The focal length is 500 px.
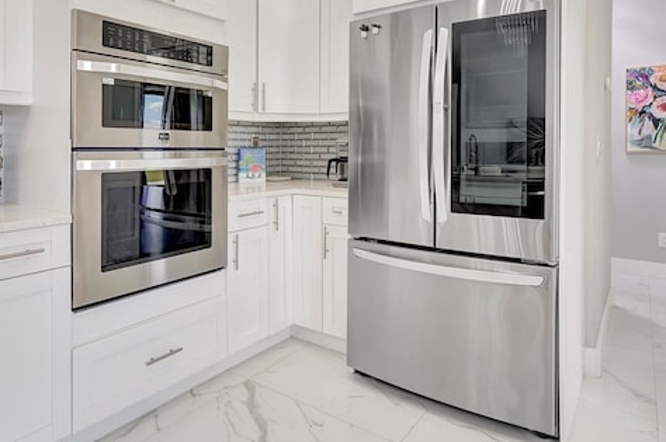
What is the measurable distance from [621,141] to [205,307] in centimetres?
443

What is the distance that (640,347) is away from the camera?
3.20 meters

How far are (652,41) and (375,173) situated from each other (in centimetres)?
385

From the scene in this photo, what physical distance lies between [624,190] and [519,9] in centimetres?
373

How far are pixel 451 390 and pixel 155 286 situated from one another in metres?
1.39

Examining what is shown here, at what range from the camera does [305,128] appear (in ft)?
12.0

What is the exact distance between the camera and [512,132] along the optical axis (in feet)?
6.67

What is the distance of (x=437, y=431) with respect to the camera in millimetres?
2197

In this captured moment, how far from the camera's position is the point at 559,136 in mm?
1943

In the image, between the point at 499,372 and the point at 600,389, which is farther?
the point at 600,389

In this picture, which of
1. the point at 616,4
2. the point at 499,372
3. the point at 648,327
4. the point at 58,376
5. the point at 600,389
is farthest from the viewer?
the point at 616,4

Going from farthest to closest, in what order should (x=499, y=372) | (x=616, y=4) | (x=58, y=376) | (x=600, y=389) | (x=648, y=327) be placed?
1. (x=616, y=4)
2. (x=648, y=327)
3. (x=600, y=389)
4. (x=499, y=372)
5. (x=58, y=376)

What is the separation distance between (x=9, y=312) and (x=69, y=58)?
3.09ft

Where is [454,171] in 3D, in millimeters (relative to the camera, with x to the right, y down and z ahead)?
(519, -213, 2172)

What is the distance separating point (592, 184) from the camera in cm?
267

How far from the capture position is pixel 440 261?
88.4 inches

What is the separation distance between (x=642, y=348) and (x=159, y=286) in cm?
286

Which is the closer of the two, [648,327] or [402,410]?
[402,410]

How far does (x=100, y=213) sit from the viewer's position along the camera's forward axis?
1928 millimetres

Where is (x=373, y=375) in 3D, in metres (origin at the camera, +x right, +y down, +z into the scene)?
(0.20, 0.77, 2.55)

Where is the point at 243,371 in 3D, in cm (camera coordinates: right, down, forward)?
(-49, 81, 271)

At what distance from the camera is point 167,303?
7.38ft

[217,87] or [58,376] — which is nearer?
[58,376]
